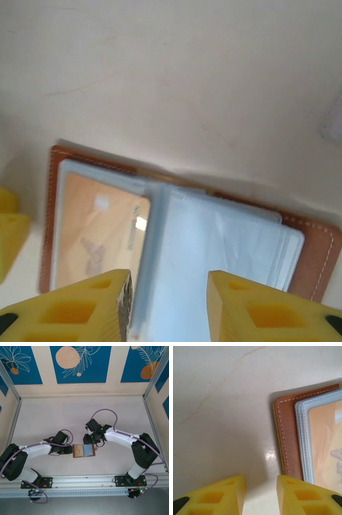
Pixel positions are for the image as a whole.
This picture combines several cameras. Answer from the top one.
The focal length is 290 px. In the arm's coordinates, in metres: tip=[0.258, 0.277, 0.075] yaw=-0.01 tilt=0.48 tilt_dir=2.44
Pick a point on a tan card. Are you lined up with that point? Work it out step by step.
Tan card: at (96, 232)
Going straight down, the gripper lands at: (208, 233)
Offset right in the picture ≈ -0.067 m
Offset up in the picture ≈ -0.009 m
Picture right, in the arm's axes = (cos(yaw), sin(yaw)) = (cos(-0.01), sin(-0.01)) = (1.000, -0.010)
Picture up, in the arm's axes = (-sin(yaw), cos(yaw)) = (0.010, 1.000)
Move = offset right · picture right + offset up · picture up = -0.067 · (1.000, -0.010) + (-0.009) · (0.010, 1.000) = (-0.067, -0.008) m
Goal = tip + move = (0.258, 0.277) + (-0.067, -0.008) = (0.191, 0.269) m
Length of the move = √((-0.067)² + (-0.008)²) = 0.067 m
Lined up (within 0.02 m)? 0.067 ≥ 0.02, so no
